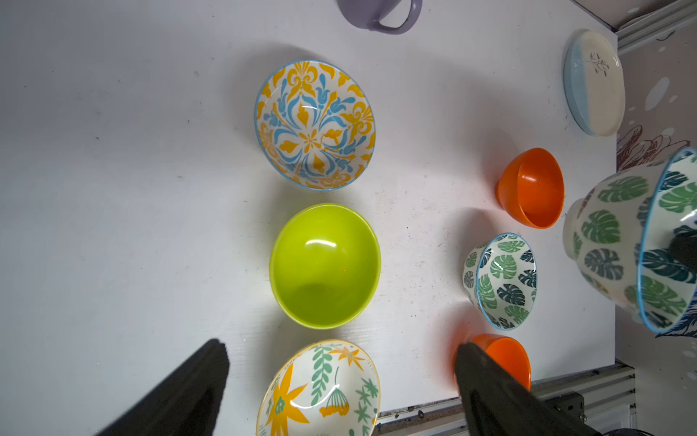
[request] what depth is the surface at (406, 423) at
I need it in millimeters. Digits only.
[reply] 329
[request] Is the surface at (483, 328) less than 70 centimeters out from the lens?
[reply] Yes.
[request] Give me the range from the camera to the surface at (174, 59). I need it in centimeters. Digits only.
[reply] 24.1
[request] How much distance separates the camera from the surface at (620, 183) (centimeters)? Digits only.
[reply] 15.8
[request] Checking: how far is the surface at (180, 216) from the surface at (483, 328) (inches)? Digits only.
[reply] 17.1
